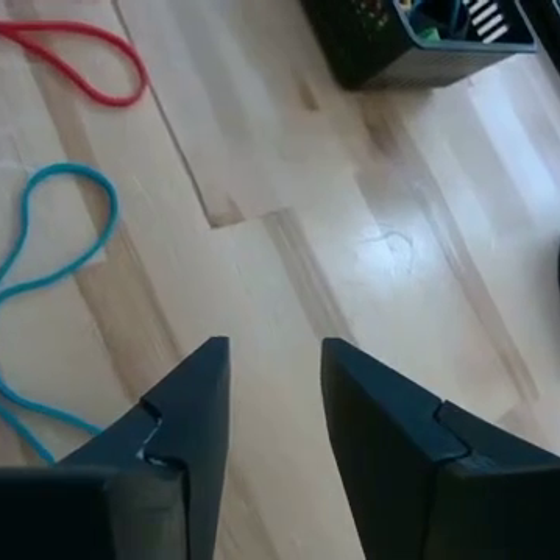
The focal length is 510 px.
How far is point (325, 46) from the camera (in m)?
0.27
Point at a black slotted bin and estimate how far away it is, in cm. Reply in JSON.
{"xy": [378, 55], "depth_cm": 23.7}
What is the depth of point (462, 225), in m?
0.28
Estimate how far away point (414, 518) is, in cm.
6.8
